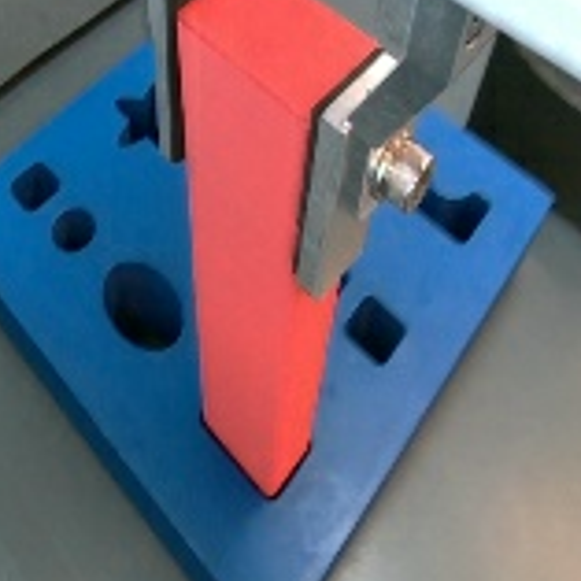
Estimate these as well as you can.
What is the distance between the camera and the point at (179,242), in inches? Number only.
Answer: 11.3
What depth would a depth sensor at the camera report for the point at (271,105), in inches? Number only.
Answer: 5.0
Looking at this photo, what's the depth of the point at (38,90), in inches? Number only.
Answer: 15.7
